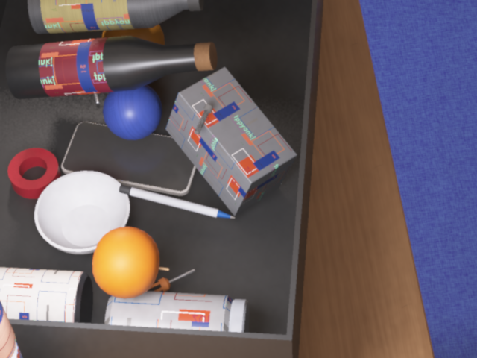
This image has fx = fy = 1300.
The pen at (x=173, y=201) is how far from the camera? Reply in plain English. That's 1.4m.
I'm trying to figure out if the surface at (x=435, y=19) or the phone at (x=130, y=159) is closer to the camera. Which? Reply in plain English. It looks like the phone at (x=130, y=159) is nearer.
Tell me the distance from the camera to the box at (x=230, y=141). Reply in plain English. Roughly 1.4m.
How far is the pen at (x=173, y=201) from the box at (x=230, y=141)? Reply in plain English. Close to 0.1m.
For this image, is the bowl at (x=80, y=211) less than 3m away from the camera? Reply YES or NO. YES.
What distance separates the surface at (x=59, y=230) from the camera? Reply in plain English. About 1.4m.
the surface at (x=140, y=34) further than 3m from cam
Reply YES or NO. NO.
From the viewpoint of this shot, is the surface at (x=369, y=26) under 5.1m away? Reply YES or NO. YES.
